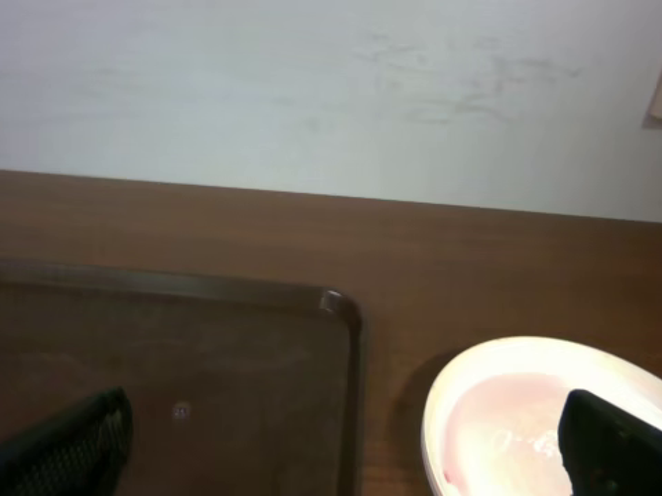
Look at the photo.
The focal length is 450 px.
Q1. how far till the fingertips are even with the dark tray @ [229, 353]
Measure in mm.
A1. 209

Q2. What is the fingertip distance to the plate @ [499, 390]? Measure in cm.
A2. 25.9

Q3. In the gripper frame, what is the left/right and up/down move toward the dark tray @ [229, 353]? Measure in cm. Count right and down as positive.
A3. -9.0, 14.9

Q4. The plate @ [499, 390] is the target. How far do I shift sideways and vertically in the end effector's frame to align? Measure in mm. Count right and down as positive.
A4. 110, 155

